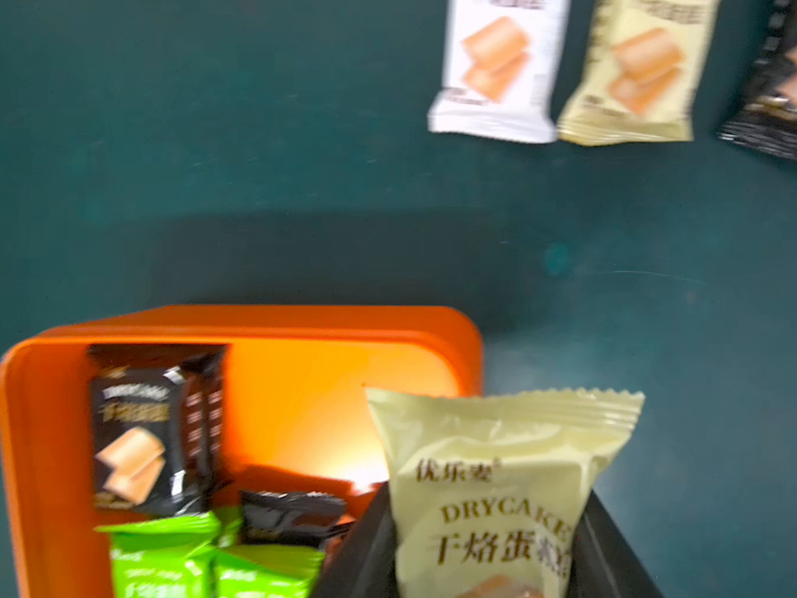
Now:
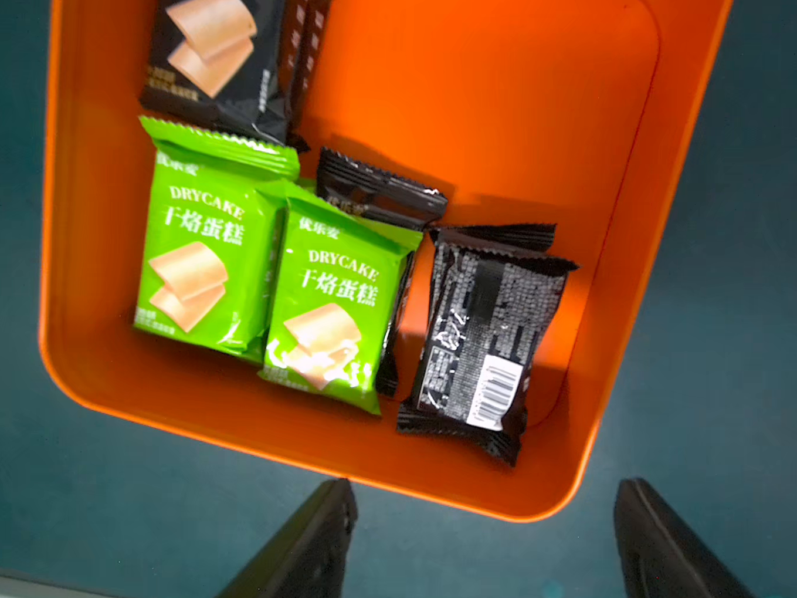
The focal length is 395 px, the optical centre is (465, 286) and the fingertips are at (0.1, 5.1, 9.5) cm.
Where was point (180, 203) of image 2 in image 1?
[135, 579]
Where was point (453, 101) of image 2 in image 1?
[334, 419]
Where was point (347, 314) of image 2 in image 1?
out of view
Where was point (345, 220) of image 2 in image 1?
[257, 565]
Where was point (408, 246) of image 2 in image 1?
[309, 573]
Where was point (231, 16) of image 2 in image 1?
[144, 445]
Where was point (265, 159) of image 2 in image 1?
[192, 524]
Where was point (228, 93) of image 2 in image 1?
[151, 497]
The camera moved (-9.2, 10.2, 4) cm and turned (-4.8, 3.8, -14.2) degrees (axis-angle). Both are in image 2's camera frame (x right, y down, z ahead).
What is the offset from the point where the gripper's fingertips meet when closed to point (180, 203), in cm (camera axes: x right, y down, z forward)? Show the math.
Same point in image 1: (135, 579)
Lens distortion: small, but non-square pixels can throw off triangulation
Depth by eye ≈ 14.9 cm
Right of the camera ≈ -10.8 cm
Down from the camera ≈ -2.9 cm
Offset = (right, down, depth) − fingertips = (-10.8, -2.9, 14.9) − (0.1, 5.1, 9.5) = (-10.9, -8.0, 5.4) cm
Between the fingers? no
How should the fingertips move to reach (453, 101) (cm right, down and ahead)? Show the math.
Same point in image 1: (334, 419)
Lens distortion: small, but non-square pixels can throw off triangulation
Depth by eye ≈ 17.0 cm
Right of the camera ≈ -0.5 cm
Down from the camera ≈ -7.4 cm
Offset = (right, down, depth) − fingertips = (-0.5, -7.4, 17.0) − (0.1, 5.1, 9.5) = (-0.6, -12.5, 7.5) cm
Between the fingers? no
